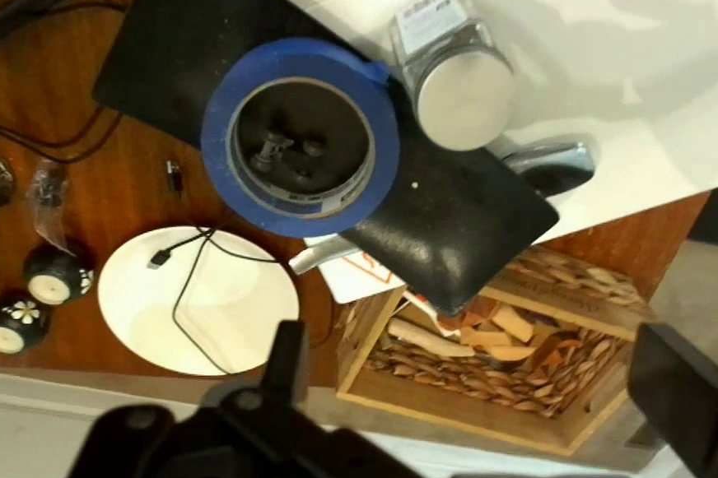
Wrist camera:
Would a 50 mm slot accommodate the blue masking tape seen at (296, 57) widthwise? no
